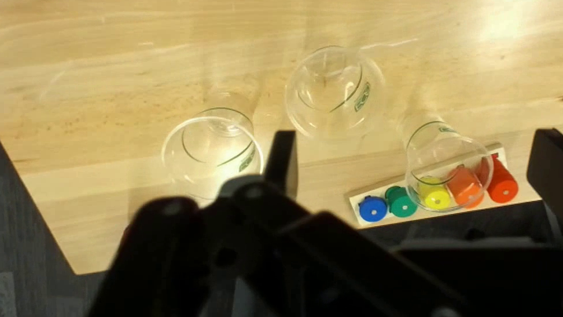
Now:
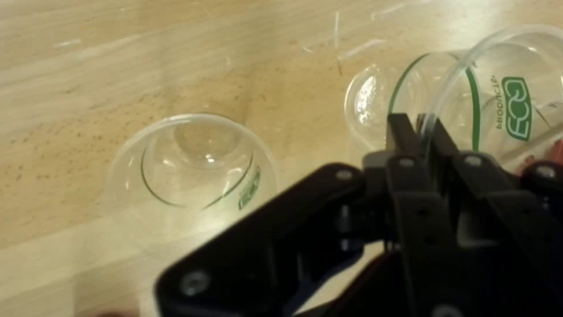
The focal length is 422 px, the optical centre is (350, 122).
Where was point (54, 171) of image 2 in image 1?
[126, 121]
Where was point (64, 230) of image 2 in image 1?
[128, 160]
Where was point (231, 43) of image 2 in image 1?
[251, 56]
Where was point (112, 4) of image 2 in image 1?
[175, 23]
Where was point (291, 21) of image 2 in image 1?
[294, 46]
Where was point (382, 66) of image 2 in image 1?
[356, 84]
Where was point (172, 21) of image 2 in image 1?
[213, 37]
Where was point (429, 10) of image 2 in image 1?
[396, 51]
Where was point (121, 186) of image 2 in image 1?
[167, 137]
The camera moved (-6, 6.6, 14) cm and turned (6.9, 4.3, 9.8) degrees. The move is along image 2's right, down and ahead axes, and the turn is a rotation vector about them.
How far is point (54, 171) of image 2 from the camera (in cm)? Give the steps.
In image 1: (126, 121)
Lens distortion: small
With the camera's turn undone = (126, 121) rotated by (-6.9, -4.3, -9.8) degrees = (88, 216)
Disparity in y = 216 - 171 = 45 px
Pixels from centre = 216 - 122 = 94 px
Depth = (focal length * move down - pixels from centre * move ahead) / disparity = (422 * 6.6 - 94 * 14) / 45 = (2785.2 - 1316) / 45 = 1469.2 / 45 = 32.6 cm
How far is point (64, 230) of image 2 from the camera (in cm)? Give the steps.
In image 1: (128, 160)
Lens distortion: small
With the camera's turn undone = (128, 160) rotated by (-6.9, -4.3, -9.8) degrees = (95, 258)
Disparity in x = 95 - 64 = 31 px
Pixels from centre = 95 - 350 = -255 px
Depth = (focal length * move right - pixels from centre * move ahead) / disparity = (422 * (-6) - (-255) * 14) / 31 = (-2532 - (-3570)) / 31 = 1038 / 31 = 33.5 cm
